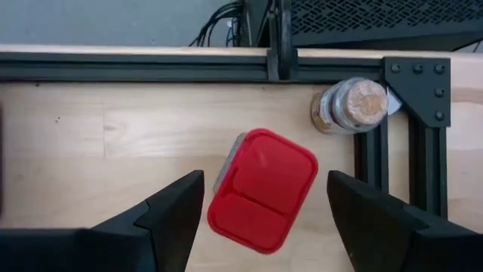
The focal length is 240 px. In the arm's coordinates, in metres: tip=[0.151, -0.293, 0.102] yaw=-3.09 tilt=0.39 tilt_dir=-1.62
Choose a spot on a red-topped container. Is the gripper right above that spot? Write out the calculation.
Red-topped container: pixel (267, 176)
Going straight down, the gripper lands at: (259, 171)
Error right in the image ≈ 0.004 m
Error up in the image ≈ -0.003 m
Image right, in the arm's axes = (cos(yaw), sin(yaw)) = (cos(-3.09), sin(-3.09)) = (-0.999, -0.052)
Image up, in the arm's axes = (-sin(yaw), cos(yaw)) = (0.052, -0.999)
Move = error right · image right + error up · image up = 0.004 · (-0.999, -0.052) + (-0.003) · (0.052, -0.999) = (-0.004, 0.003) m
Target = tip + move = (0.151, -0.293) + (-0.004, 0.003) = (0.147, -0.290) m
Distance to move = √((-0.004)² + 0.003²) = 0.005 m
Lined up (within 0.02 m)? 0.005 < 0.02, so yes
